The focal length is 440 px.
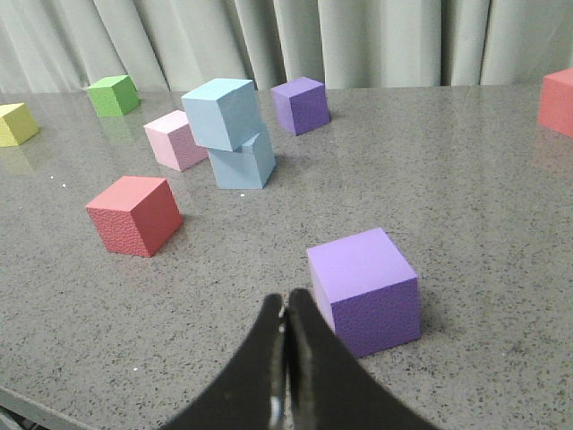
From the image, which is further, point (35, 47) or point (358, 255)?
point (35, 47)

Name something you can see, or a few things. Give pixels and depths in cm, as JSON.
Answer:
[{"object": "purple cube", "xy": [366, 288], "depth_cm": 28.9}]

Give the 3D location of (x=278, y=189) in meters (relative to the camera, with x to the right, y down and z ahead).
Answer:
(-0.006, -0.018, 0.531)

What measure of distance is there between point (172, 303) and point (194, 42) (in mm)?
611

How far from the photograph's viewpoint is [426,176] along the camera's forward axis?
0.495 m

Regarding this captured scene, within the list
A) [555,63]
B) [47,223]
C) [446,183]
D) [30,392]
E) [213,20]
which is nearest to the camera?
[30,392]

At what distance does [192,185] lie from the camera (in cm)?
57.9

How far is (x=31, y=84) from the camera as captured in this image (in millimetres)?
1148

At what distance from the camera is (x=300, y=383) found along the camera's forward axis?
0.083 m

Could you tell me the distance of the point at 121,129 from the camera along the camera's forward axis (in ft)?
2.644

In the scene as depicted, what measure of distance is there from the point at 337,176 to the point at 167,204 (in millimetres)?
201

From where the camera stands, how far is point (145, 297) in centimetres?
41.3

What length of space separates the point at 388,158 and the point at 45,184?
50.1 centimetres

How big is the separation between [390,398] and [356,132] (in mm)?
575

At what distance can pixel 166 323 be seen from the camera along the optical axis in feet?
1.250

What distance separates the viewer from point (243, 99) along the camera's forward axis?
1.638 feet

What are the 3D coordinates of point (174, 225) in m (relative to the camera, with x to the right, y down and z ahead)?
(-0.123, 0.023, 0.493)

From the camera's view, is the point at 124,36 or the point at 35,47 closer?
the point at 124,36
